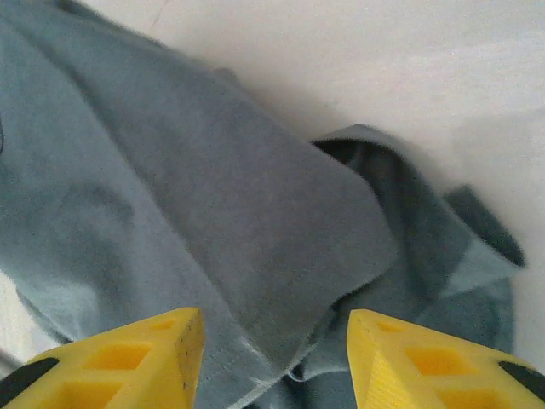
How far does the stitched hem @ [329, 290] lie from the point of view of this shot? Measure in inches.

5.0 in

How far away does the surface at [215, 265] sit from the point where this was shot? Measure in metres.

0.122 m

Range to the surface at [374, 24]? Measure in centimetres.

15.7 cm

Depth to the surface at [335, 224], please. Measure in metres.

0.127 m

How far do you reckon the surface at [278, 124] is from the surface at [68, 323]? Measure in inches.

5.3 in

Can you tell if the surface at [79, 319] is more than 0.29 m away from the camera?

no

